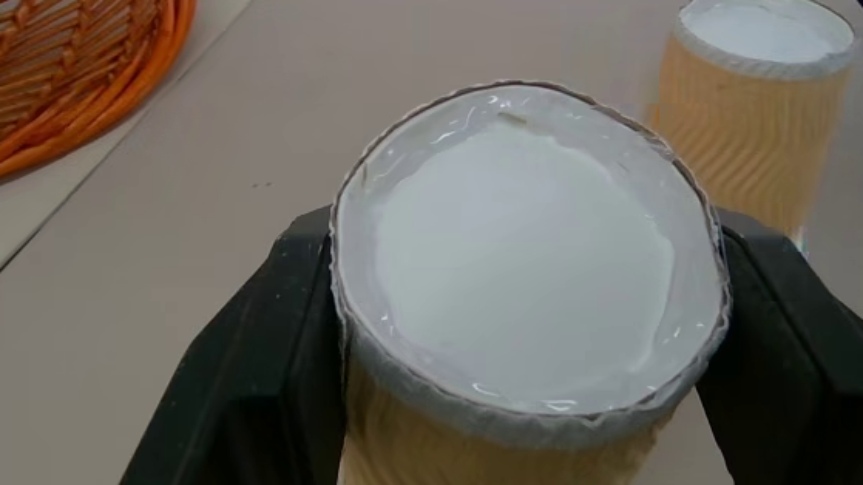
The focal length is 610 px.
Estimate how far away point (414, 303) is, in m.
0.070
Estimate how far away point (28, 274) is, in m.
0.219
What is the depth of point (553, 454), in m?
0.065
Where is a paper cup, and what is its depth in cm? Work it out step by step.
Pixel: (528, 271)
Opposite edges: (339, 317), (727, 306)
Size in pixels = sqrt((727 - 339)**2 + (317 - 306)**2) = 388 px
Real size ~ 4.5 cm
Distance from the camera = focal length * real size / size in pixels = 610 * 4.5 / 388 = 7.1 cm
